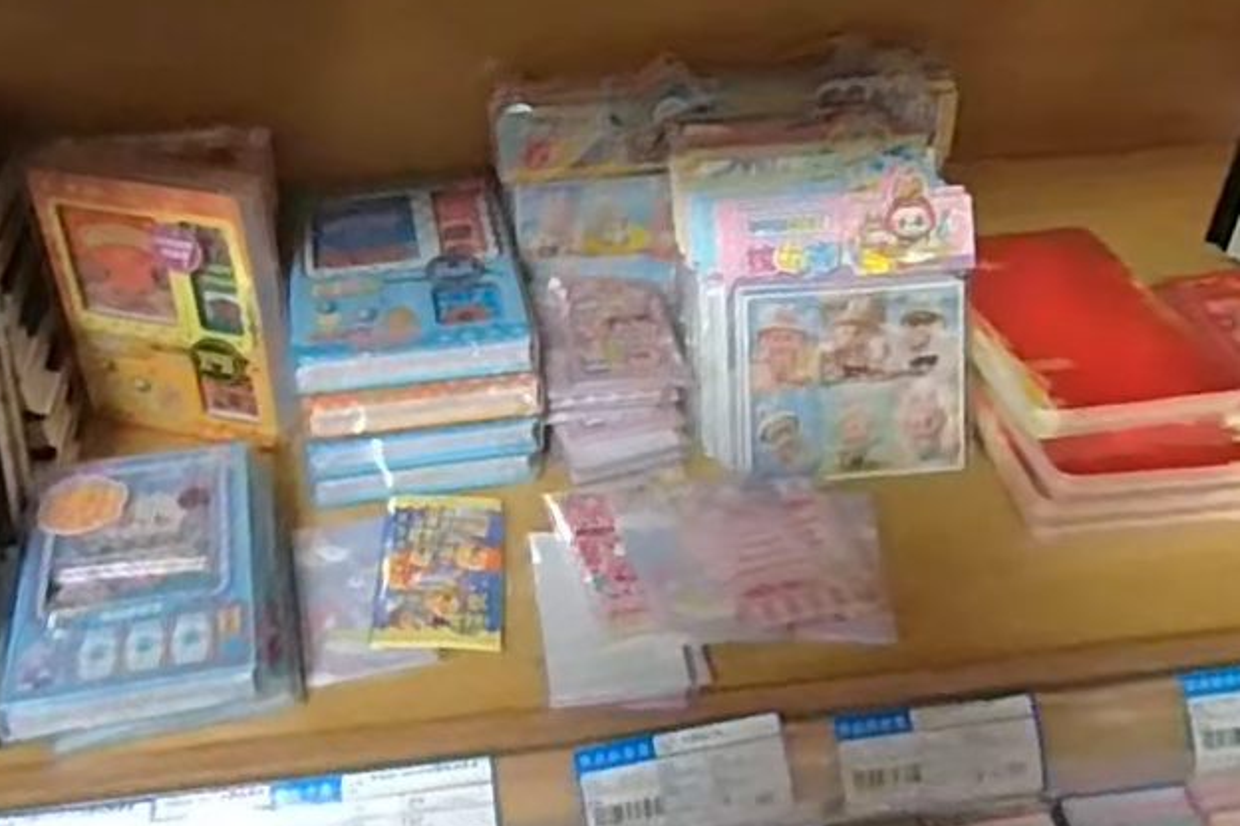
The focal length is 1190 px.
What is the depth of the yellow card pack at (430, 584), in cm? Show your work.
Endpoints: (437, 495), (437, 650)
Physical span ≈ 6.8 cm
Apparent span = 650 - 495 = 155 px
Depth = focal length * physical span / apparent span = 1190 * 6.8 / 155 = 52.2 cm
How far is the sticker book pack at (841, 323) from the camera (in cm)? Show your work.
Endpoints: (821, 128), (821, 478)
Physical span ≈ 16.6 cm
Apparent span = 478 - 128 = 350 px
Depth = focal length * physical span / apparent span = 1190 * 16.6 / 350 = 56.4 cm
